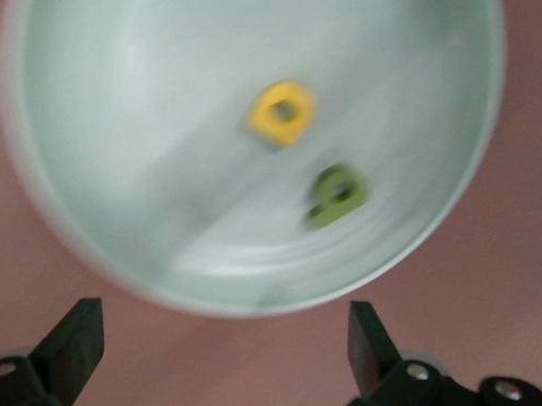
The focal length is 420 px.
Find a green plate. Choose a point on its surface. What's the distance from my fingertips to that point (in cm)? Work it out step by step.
Where the fingertips would meet: pixel (229, 310), depth: about 16.4 cm
Green plate: pixel (124, 60), depth: about 17.3 cm
Forward = object depth - fingertip depth = 17.3 - 16.4 = 0.9 cm
Right of the fingertips: about -4.4 cm
Down from the fingertips: about -10.0 cm
Straight-line distance = sqrt(forward^2 + right^2 + down^2) = sqrt(0.9^2 + (-4.4)^2 + (-10.0)^2) = 11.0 cm
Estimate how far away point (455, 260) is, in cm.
24.3
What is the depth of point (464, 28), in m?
0.179
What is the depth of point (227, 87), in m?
0.185
